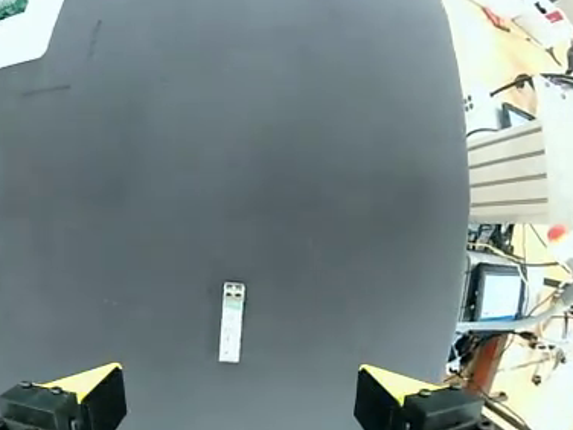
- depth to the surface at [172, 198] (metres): 0.21
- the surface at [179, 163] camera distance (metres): 0.22
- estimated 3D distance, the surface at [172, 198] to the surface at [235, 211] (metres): 0.04
